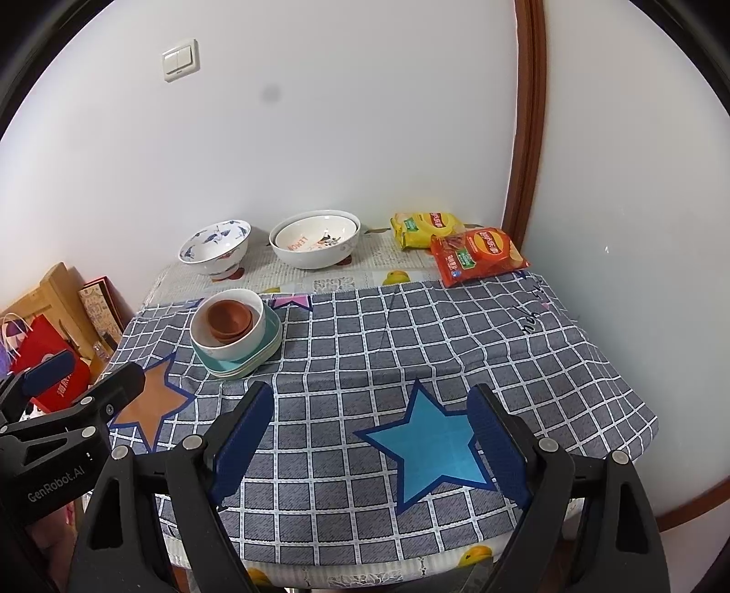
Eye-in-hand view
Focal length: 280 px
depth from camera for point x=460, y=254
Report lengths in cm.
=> I'd estimate 51.3 cm.
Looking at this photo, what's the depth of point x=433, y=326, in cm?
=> Point x=433, y=326 sits about 45.0 cm away.
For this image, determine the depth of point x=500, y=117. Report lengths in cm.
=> Somewhere near 53.7 cm.
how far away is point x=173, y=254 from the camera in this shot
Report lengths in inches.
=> Approximately 25.3 in.
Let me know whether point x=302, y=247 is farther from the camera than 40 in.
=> no
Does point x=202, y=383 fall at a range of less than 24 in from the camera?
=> yes
